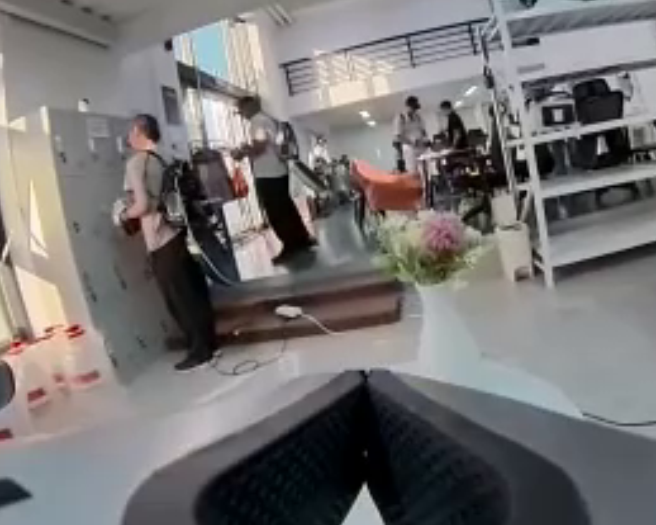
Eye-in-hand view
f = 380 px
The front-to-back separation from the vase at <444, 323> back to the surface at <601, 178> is 5 ft.
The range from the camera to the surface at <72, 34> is 9 ft.
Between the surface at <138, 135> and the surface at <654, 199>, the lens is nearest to the surface at <138, 135>.
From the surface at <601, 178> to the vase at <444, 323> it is 8 ft.
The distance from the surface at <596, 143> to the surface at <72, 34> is 15 ft.
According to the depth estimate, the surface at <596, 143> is 9 ft from the camera.
